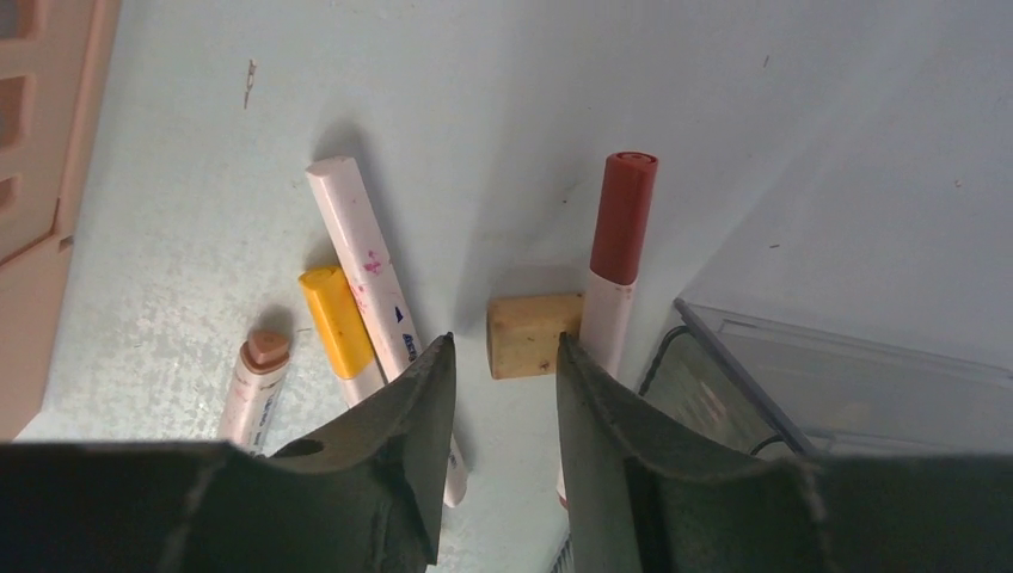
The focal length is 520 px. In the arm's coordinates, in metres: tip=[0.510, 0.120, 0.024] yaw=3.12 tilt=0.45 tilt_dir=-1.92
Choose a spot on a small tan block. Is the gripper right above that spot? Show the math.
Small tan block: pixel (526, 319)
Where the gripper would land: (504, 343)
Error right in the picture ≈ 0.007 m
Error up in the picture ≈ 0.007 m
Picture right, in the arm's axes = (cos(yaw), sin(yaw)) = (cos(3.12), sin(3.12)) = (-1.000, 0.022)
Picture up, in the arm's axes = (-sin(yaw), cos(yaw)) = (-0.022, -1.000)
Move = error right * picture right + error up * picture up = 0.007 * (-1.000, 0.022) + 0.007 * (-0.022, -1.000) = (-0.007, -0.007) m
New position = tip + move = (0.510, 0.120) + (-0.007, -0.007) = (0.503, 0.113) m
Length of the move = sqrt((-0.007)^2 + (-0.007)^2) = 0.010 m
Lined up (within 0.02 m)? 0.010 < 0.02, so yes
